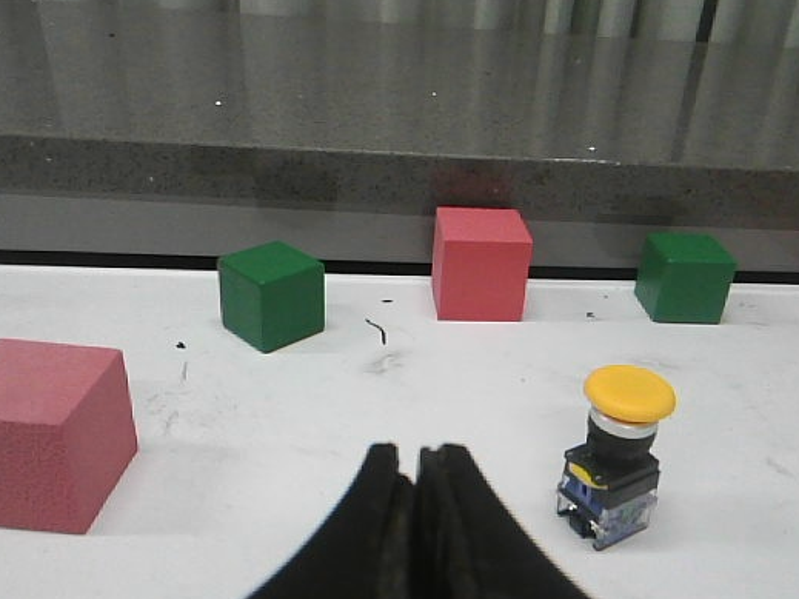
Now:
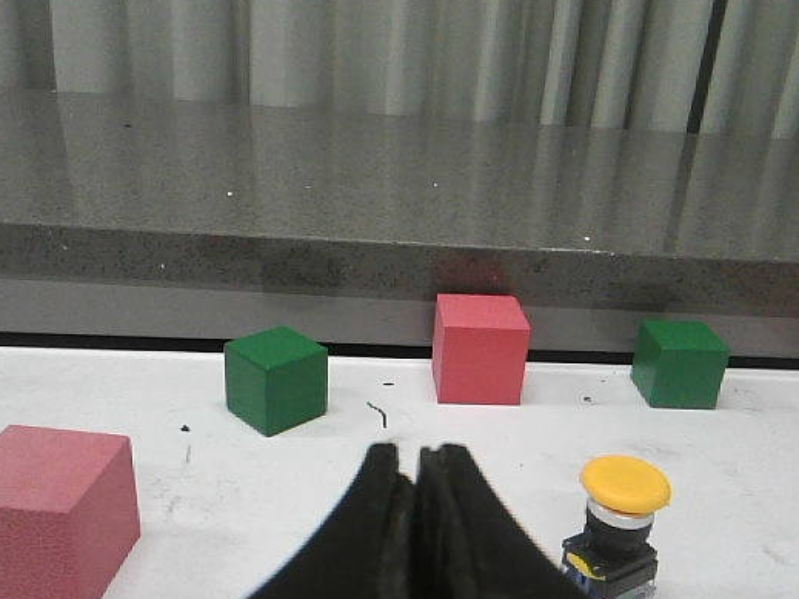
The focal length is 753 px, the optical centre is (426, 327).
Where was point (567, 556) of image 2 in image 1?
[568, 467]
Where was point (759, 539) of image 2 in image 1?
[762, 451]
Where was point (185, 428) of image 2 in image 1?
[181, 345]
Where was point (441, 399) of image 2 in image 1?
[440, 316]
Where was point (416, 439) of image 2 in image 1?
[416, 355]
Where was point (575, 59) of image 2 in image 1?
out of view
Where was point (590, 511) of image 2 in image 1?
[593, 422]
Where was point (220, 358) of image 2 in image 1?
[215, 275]
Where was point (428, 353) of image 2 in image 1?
[428, 270]
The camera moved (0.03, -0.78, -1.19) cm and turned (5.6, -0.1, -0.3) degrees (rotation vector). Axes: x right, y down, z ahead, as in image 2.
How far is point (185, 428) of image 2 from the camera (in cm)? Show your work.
In image 1: (181, 345)
Lens distortion: small
With the camera's turn undone = (181, 345) rotated by (-5.6, 0.1, 0.3) degrees = (180, 418)
Shift in y = 418 - 428 = -10 px
Pixels from centre = 418 - 327 = 91 px
Depth = (focal length * move down - pixels from centre * move ahead) / shift = (753 * (-0.78) - 91 * (-1.19)) / (-10) = (-587.34 - (-108.29)) / (-10) = -479.05 / (-10) = 47.9 cm
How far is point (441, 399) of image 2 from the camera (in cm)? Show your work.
In image 1: (440, 316)
Lens distortion: small
With the camera's turn undone = (440, 316) rotated by (-5.6, 0.1, 0.3) degrees = (441, 390)
Shift in y = 390 - 399 = -9 px, too small to triangulate
Estimated depth ≈ 52.8 cm
